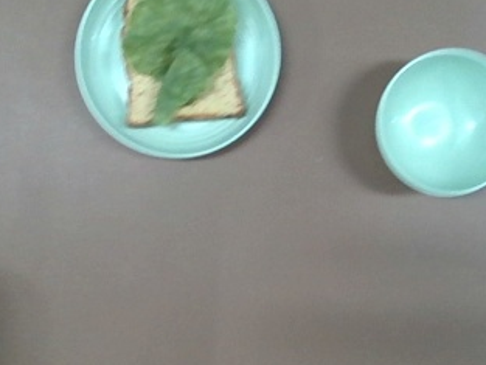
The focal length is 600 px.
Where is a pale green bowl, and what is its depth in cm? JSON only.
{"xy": [449, 120], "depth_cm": 60.0}
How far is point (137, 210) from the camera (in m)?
0.62
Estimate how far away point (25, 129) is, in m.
0.62
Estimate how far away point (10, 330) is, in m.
0.63
